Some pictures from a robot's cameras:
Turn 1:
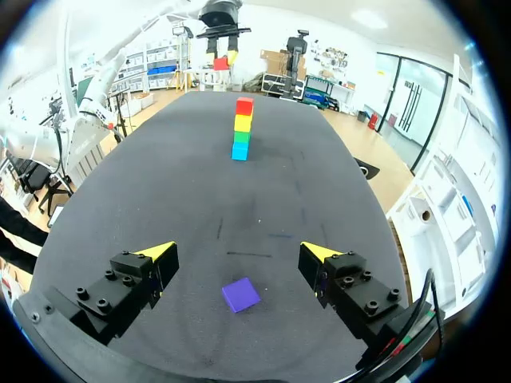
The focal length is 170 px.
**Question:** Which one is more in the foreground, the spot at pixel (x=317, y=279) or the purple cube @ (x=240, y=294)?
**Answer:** spot at pixel (x=317, y=279)

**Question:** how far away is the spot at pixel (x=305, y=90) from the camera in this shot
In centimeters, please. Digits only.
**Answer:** 351.9

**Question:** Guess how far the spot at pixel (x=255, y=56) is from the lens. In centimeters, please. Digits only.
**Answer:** 329.9

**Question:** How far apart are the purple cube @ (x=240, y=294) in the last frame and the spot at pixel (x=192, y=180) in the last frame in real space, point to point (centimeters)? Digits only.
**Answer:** 21.2

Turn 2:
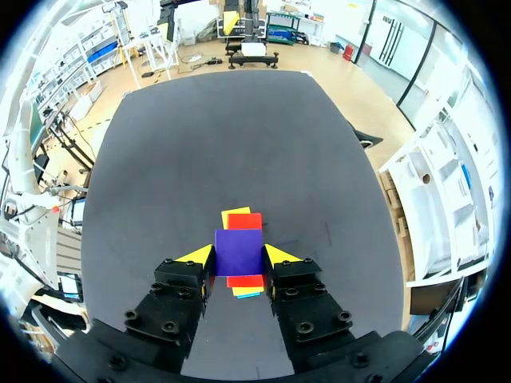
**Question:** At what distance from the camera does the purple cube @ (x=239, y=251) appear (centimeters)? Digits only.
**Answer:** 10.7

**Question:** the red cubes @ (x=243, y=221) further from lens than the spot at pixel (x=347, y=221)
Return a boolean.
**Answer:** false

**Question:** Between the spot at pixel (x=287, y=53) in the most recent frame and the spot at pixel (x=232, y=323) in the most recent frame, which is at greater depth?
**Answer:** spot at pixel (x=287, y=53) in the most recent frame

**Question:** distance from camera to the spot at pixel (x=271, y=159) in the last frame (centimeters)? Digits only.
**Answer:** 31.4

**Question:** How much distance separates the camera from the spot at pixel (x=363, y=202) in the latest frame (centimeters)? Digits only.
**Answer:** 28.0

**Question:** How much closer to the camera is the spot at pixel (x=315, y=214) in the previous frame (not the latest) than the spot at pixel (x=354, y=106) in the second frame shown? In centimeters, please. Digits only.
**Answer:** 144.7

